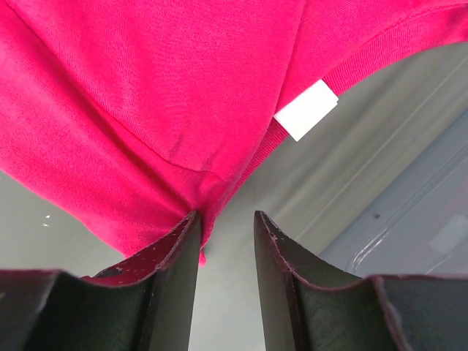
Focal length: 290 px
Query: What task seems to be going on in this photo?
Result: The gripper seems to be handling a cloth item, perhaps to pick it up or fold it.
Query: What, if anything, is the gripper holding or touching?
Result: The gripper's left finger appears to be touching a piece of pinkish-red fabric.
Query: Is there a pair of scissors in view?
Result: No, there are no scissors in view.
Query: Distance from the end of the fingers to the small white label at [307, 110], please.
Result: 6.7 centimetres
